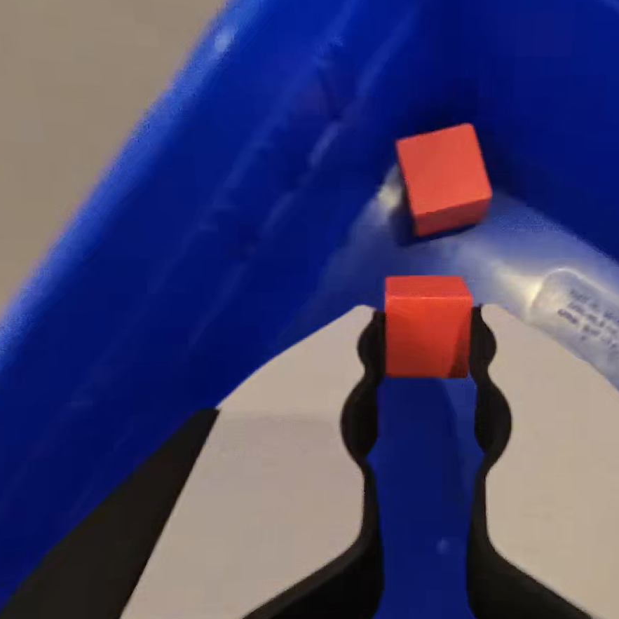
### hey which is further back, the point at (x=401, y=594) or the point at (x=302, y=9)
It would be the point at (x=401, y=594).

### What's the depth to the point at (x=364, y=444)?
Roughly 10.2 centimetres.

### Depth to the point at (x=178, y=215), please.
I'd say 13.2 centimetres.

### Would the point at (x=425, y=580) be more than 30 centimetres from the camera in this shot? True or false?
False

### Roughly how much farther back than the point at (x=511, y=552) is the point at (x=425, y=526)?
I'd say 12.3 centimetres.

